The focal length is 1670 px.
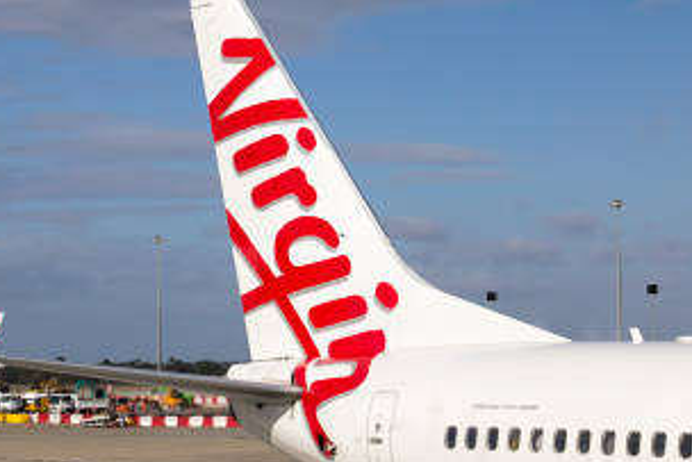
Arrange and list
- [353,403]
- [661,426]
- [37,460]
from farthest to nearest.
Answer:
[37,460] > [353,403] > [661,426]

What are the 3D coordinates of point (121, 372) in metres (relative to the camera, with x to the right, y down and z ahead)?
(-2.96, 1.86, 21.84)

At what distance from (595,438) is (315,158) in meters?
6.68

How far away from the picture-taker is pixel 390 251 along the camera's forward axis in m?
24.6

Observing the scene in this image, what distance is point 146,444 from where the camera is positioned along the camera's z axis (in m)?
77.2

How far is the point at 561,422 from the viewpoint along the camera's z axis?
20.9 m

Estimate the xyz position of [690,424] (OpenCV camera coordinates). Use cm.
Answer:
(394, 222, 1944)

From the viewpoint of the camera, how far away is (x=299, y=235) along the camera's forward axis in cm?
2498

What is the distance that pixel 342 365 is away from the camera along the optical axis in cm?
2404

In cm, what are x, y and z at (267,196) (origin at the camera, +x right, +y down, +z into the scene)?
(-119, -52, 2523)

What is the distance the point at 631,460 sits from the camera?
19892mm

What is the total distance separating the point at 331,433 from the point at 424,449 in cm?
165

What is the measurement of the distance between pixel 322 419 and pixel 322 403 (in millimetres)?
248

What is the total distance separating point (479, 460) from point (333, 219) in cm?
471

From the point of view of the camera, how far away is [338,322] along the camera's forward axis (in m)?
24.7

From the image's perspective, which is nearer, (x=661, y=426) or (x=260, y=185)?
(x=661, y=426)

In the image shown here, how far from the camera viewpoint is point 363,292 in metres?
24.5

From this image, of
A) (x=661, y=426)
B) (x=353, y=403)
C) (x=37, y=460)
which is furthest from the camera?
(x=37, y=460)

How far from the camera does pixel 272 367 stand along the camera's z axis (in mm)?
25118

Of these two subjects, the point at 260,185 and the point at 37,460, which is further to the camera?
the point at 37,460

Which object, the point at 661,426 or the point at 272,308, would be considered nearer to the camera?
the point at 661,426

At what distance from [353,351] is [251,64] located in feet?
15.4

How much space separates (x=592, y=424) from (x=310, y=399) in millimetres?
4897
